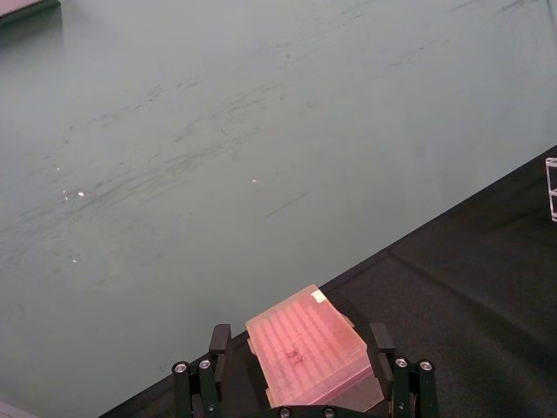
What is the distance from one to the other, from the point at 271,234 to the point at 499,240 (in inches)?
19.17

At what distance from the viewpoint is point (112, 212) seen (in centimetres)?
65.8

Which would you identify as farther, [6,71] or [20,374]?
[20,374]

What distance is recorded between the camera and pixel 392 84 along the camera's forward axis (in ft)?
2.617

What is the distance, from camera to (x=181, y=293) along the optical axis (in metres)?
0.738

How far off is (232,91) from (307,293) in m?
0.489

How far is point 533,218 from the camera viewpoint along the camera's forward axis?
384mm

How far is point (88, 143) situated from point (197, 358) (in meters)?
0.518

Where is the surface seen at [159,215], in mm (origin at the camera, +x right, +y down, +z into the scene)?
(-242, 22, 689)

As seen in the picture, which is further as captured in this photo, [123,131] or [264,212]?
[264,212]

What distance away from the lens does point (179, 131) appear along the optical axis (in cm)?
67.0

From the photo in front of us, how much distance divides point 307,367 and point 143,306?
56.3cm

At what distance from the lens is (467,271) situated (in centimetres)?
35.4

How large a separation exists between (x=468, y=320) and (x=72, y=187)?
2.140 feet

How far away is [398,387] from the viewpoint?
0.455 ft

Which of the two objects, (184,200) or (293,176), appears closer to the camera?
(184,200)

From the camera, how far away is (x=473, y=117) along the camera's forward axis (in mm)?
901

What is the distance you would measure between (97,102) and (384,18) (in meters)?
0.620

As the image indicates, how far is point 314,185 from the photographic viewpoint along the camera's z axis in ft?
2.603

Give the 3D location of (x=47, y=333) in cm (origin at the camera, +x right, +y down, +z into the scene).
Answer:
(-45.3, 25.2, 66.0)

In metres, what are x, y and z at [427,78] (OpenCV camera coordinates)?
(0.357, -0.304, 0.825)
